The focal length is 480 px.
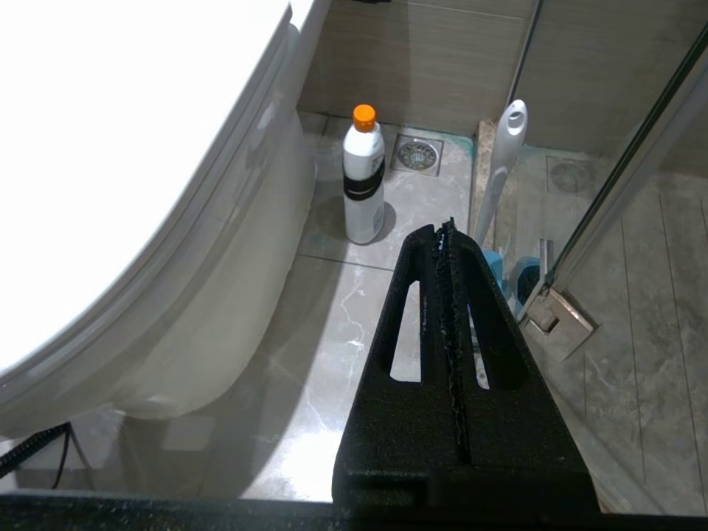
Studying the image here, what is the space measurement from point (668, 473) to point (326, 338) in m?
0.523

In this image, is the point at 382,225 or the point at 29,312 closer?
the point at 29,312

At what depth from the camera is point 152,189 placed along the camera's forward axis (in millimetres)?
371

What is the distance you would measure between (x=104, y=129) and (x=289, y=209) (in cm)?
41.6

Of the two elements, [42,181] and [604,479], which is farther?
[604,479]

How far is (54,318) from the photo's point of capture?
322mm

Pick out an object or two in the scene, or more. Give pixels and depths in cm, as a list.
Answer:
- orange cap (365,119): 64.3 cm
- brush handle (505,155): 42.9 cm

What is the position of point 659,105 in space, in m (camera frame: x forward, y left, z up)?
(0.263, -0.180, 0.094)

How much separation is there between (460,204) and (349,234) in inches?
8.87

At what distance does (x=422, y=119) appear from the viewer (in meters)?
0.962

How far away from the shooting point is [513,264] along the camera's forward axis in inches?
23.26

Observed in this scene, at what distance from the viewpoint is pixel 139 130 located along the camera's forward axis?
0.403 meters

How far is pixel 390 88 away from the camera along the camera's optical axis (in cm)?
91.4

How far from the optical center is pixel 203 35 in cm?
48.7

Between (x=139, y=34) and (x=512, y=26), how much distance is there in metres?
0.569

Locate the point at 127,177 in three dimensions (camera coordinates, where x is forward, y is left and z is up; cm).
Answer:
(37.7, 17.3, 6.8)

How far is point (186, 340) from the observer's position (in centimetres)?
57.6
